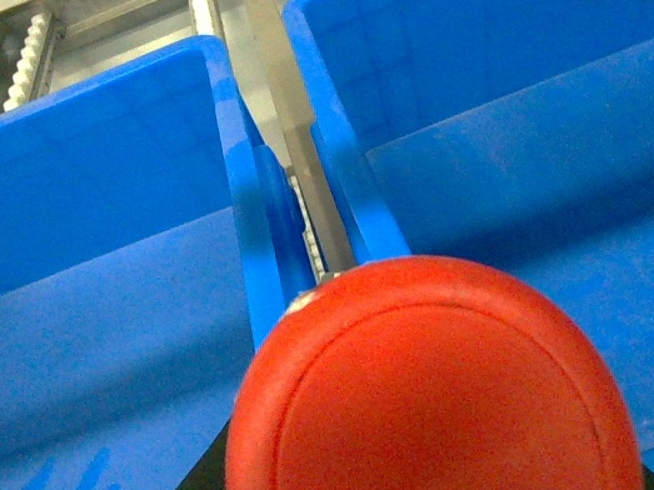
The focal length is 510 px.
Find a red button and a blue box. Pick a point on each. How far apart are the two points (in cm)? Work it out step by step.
Red button: pixel (437, 389), depth ≈ 6.6 cm
Blue box: pixel (530, 83), depth ≈ 44.1 cm
Gap in the image plane ≈ 20.5 cm
Depth gap = 44.1 - 6.6 = 37.5 cm
Straight-line distance = √(gap in the image plane² + depth gap²) = √(20.5² + 37.5²) = 42.7 cm
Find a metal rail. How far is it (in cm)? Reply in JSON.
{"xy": [281, 96], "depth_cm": 49.6}
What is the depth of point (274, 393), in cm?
6.8
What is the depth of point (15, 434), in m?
0.376
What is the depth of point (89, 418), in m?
0.368
